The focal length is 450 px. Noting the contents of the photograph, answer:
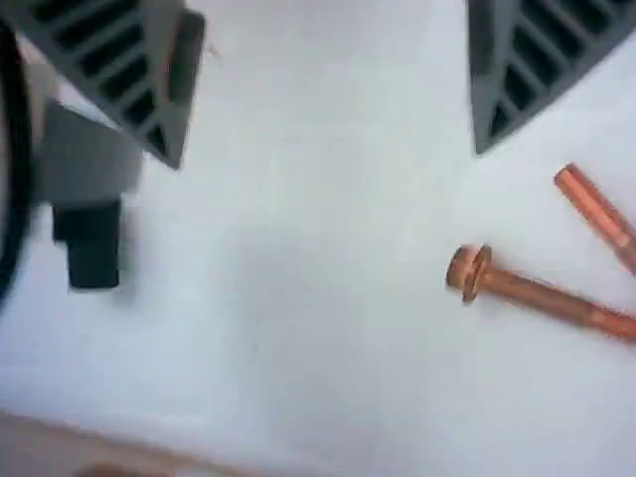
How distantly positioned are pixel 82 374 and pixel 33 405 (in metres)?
0.028

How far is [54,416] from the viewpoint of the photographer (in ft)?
0.773

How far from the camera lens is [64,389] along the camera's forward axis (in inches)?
9.36

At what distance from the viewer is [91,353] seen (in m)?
0.241

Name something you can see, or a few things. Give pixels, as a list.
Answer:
- copper bolt (538,290)

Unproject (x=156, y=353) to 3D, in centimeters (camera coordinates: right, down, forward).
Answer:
(-8.0, 6.4, 24.1)

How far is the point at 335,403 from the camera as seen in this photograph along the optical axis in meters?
0.232

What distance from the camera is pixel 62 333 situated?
0.239m

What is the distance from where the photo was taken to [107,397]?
24.1cm

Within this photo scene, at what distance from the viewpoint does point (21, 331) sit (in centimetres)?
23.5

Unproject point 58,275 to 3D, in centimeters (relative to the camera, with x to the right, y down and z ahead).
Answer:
(-13.2, 2.3, 24.0)

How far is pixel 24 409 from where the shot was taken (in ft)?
0.762
